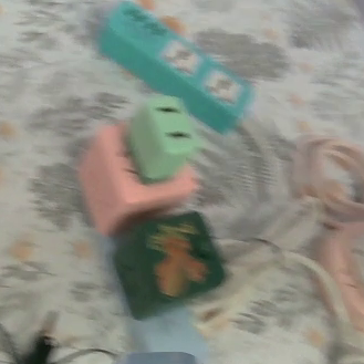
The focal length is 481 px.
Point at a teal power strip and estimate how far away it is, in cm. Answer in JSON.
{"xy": [176, 64], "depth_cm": 45.6}
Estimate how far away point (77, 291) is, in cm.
36.5
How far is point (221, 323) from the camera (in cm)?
40.3
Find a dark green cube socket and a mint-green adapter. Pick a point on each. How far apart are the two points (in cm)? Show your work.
Dark green cube socket: at (167, 264), depth ≈ 30.5 cm
Mint-green adapter: at (164, 137), depth ≈ 28.6 cm
Gap across the image ≈ 7.7 cm
Depth gap = 30.5 - 28.6 = 1.9 cm
Straight-line distance = √(gap across the image² + depth gap²) = √(7.7² + 1.9²) = 7.9 cm
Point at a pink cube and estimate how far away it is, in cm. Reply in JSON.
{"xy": [120, 177], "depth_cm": 31.6}
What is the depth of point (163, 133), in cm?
28.6
